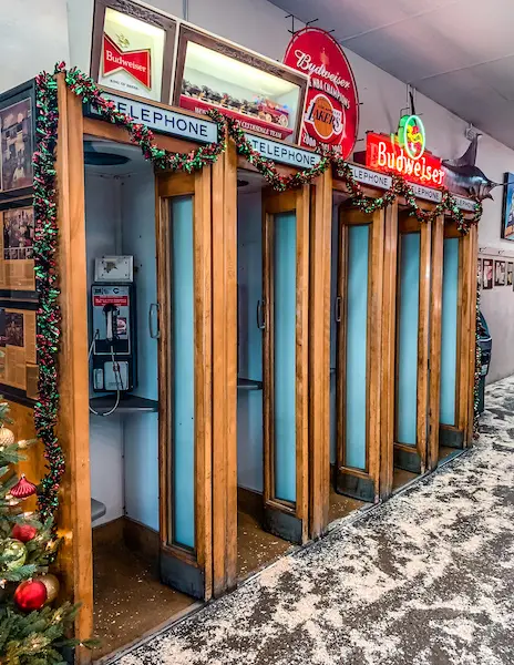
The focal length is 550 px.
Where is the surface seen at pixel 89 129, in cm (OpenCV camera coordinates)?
(-75, -91, 247)

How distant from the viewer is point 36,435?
256cm

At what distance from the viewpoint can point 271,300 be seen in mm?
4039

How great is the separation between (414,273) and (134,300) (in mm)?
2912

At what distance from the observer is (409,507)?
459 cm

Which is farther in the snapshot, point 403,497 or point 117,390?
point 403,497

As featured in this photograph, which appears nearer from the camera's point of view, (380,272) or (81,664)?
(81,664)

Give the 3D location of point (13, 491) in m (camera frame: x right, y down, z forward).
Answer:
(-1.08, 0.71, 2.45)

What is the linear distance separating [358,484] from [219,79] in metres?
3.35

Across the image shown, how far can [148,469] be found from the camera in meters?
3.64

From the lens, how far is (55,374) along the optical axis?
246 centimetres

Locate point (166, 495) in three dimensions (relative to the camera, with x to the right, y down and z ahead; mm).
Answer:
(-554, 1003, 3391)

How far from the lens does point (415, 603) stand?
3.17 metres

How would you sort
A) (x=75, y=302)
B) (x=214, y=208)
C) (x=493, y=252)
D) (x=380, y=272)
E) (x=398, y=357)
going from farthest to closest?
(x=493, y=252) → (x=398, y=357) → (x=380, y=272) → (x=214, y=208) → (x=75, y=302)

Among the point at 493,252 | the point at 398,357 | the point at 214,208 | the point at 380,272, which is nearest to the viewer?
the point at 214,208

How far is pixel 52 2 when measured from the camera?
10.0 ft

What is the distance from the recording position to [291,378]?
397 centimetres

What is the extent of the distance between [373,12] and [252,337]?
2993 millimetres

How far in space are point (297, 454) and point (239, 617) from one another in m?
1.17

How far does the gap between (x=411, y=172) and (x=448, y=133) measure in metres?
3.12

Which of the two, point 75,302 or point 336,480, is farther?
point 336,480

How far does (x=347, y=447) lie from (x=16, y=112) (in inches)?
144

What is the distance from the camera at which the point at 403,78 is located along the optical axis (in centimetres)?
633
